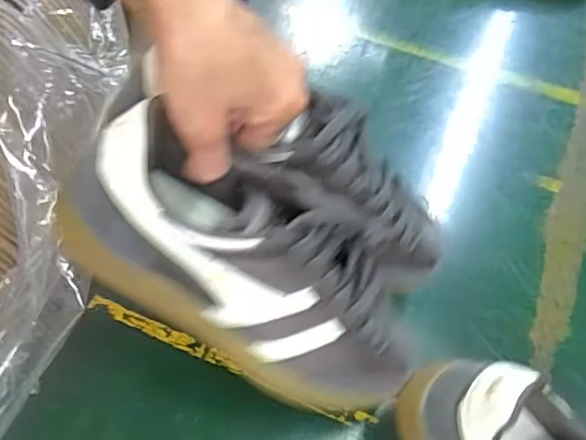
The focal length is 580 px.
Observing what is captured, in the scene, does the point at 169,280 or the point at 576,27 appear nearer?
the point at 169,280

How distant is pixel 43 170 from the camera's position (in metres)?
0.329

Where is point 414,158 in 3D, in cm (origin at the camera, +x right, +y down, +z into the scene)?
(11.5, -5.7, 57.2)

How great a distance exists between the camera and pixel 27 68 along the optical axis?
14.90 inches

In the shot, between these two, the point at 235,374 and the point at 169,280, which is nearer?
the point at 169,280

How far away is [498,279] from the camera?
0.517m

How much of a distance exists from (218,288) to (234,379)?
16.6 cm

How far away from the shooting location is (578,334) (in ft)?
1.639

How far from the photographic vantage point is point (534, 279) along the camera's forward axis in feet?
1.711

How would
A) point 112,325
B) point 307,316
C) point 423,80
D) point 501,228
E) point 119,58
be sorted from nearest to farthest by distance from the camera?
point 307,316 < point 119,58 < point 112,325 < point 501,228 < point 423,80

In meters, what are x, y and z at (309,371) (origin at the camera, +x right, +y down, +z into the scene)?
(0.010, 0.092, 0.346)

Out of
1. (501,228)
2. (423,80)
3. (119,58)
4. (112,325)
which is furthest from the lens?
(423,80)

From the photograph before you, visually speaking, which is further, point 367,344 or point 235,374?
point 235,374

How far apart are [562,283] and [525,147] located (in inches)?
5.64

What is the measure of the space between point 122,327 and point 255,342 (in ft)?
0.583

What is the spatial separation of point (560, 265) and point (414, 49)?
27.5 cm

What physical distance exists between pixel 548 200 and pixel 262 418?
0.335 metres

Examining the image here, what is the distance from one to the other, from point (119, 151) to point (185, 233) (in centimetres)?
5.2

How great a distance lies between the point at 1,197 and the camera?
0.378m

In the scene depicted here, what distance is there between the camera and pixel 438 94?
61.3 cm

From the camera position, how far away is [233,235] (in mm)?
299

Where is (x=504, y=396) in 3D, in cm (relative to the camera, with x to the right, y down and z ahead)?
(11.3, 9.5, 31.6)

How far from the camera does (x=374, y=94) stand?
61.1cm
